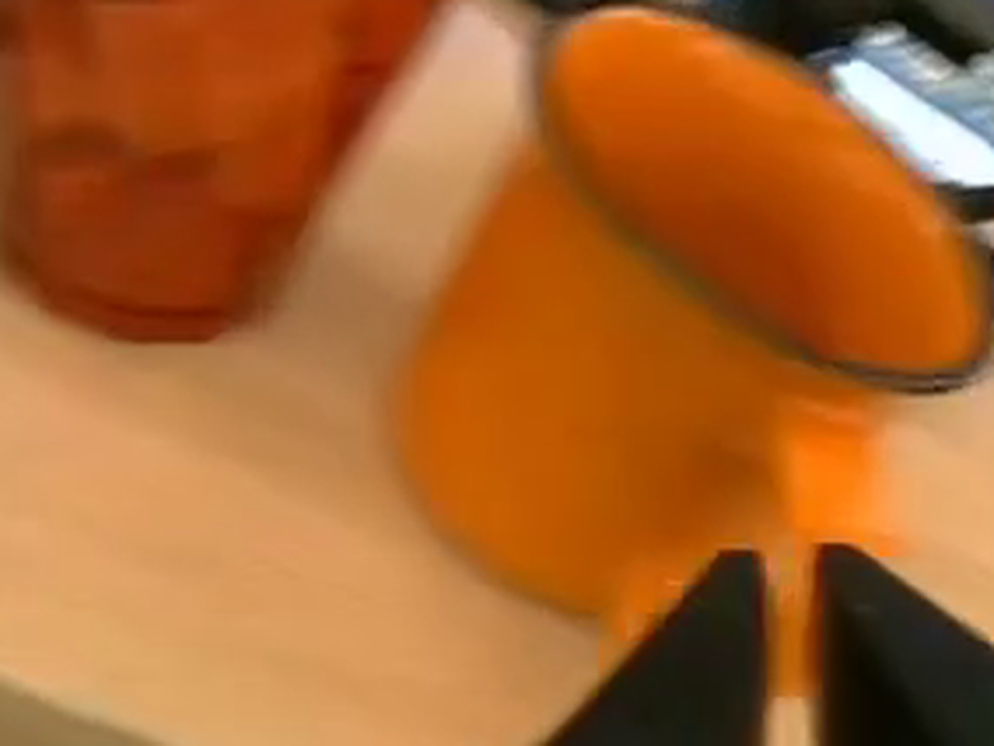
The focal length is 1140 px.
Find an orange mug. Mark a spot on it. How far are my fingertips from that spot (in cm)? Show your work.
Where the fingertips would meet: pixel (769, 585), depth: about 11.0 cm
Orange mug: pixel (589, 334), depth: about 20.4 cm
Ahead = object depth - fingertip depth = 20.4 - 11.0 = 9.4 cm
Right of the fingertips: about -2.4 cm
Down from the fingertips: about -2.8 cm
Distance = sqrt(ahead^2 + right^2 + down^2) = sqrt(9.4^2 + (-2.4)^2 + (-2.8)^2) = 10.1 cm
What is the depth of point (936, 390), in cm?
19.7
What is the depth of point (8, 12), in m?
0.195
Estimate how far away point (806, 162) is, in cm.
26.8
